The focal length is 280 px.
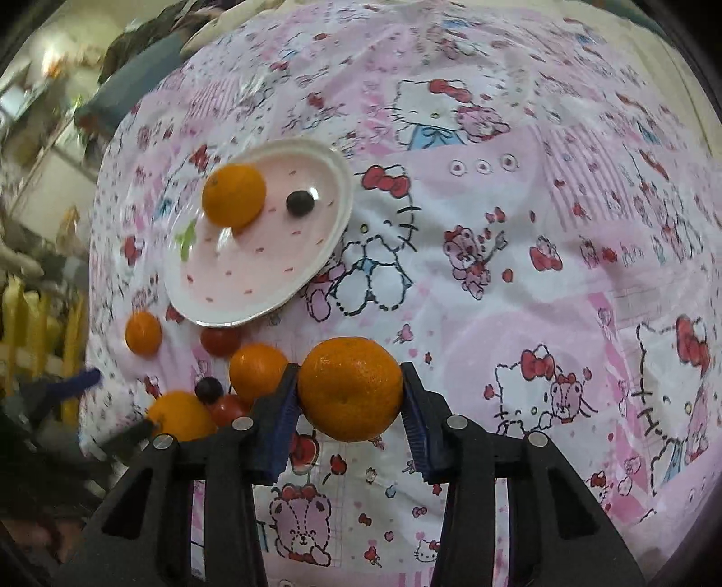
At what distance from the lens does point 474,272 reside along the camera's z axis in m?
0.18

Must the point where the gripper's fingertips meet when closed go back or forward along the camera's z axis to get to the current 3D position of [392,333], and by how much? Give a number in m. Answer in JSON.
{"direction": "forward", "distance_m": 0.043}

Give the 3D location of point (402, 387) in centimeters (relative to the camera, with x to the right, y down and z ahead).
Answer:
(1.9, 3.2, 9.8)

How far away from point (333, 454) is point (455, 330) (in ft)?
0.37

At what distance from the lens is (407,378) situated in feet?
0.33

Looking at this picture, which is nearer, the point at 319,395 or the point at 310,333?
the point at 319,395

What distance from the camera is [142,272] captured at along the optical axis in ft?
0.85

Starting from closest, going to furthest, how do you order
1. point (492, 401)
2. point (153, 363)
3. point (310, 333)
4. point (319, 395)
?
1. point (319, 395)
2. point (492, 401)
3. point (310, 333)
4. point (153, 363)

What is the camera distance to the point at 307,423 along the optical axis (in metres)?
0.18

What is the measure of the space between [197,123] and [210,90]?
8.9cm

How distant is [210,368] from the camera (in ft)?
0.69

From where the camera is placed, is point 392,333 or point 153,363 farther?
point 153,363

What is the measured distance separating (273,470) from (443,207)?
7.52 inches

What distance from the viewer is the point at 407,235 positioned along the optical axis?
0.20m

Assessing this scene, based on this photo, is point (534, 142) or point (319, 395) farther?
point (534, 142)

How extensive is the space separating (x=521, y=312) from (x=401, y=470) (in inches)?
5.01

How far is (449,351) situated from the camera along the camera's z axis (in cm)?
16.3

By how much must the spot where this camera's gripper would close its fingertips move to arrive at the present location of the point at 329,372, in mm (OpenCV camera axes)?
(-8, -12, -35)

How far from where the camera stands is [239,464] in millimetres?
57

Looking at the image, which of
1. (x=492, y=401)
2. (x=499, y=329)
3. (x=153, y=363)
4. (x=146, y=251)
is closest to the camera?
(x=492, y=401)

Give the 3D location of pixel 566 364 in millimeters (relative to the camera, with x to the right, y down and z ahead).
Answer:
(134, 39, 130)

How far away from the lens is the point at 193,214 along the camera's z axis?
0.26 m

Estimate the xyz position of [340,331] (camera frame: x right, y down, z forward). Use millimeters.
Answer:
(-6, 20, 183)

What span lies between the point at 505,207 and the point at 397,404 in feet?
0.54

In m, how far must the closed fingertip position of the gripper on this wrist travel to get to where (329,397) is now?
0.04

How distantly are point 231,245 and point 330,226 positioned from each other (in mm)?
108

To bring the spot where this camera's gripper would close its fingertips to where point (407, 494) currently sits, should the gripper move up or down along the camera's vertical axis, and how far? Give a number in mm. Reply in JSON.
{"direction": "down", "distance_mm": 78}
